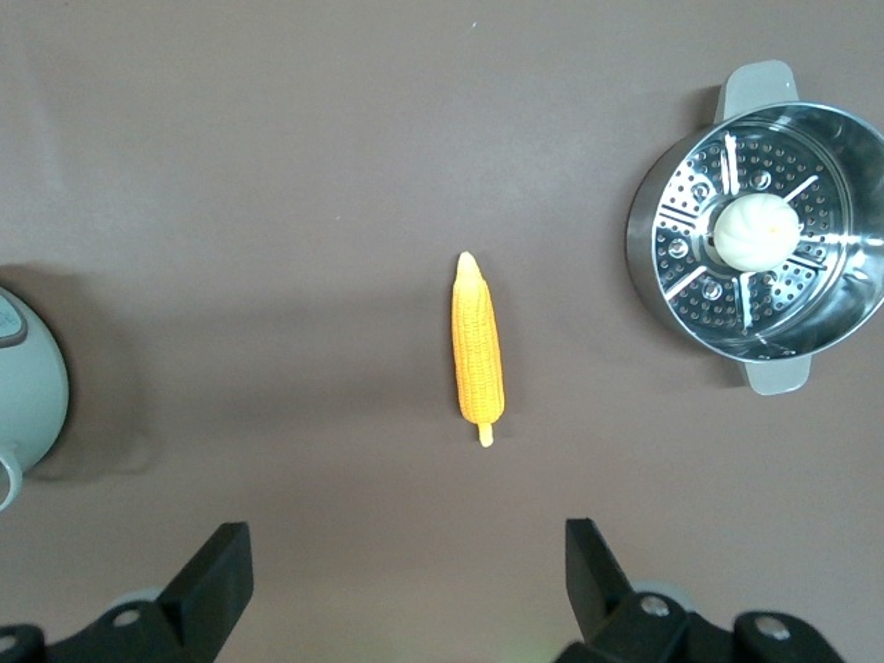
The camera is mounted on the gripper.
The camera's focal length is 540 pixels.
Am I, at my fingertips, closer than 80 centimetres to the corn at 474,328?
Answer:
Yes
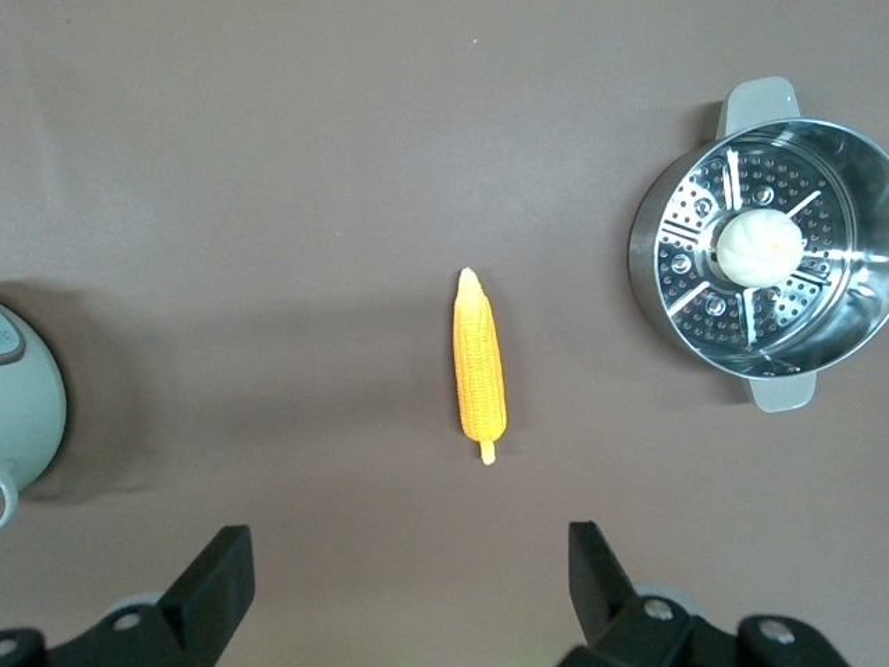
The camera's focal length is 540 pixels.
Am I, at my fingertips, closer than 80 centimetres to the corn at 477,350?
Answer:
Yes
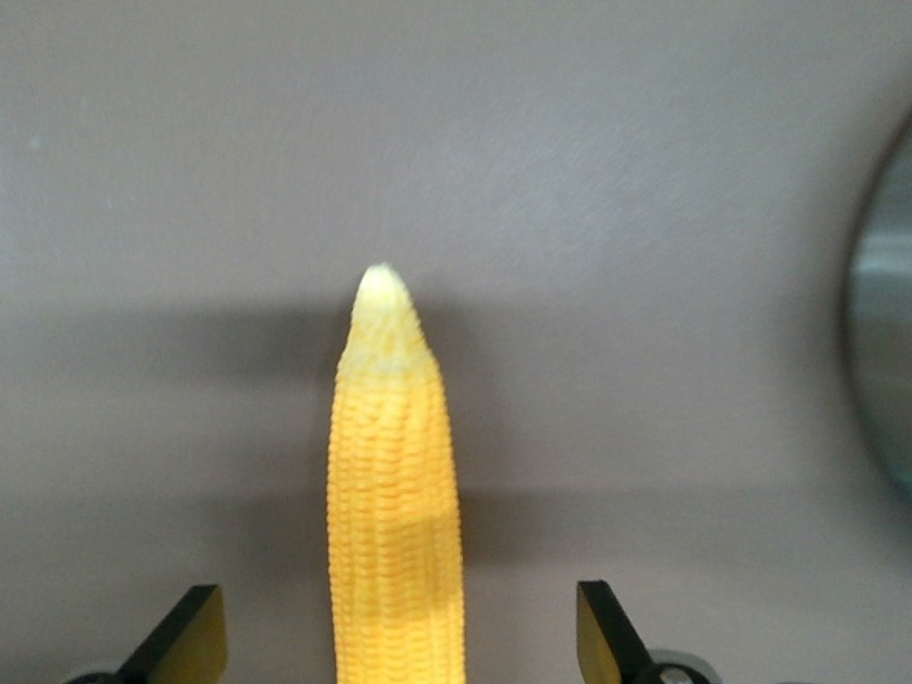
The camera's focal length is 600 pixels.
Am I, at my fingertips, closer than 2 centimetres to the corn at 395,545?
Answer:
No
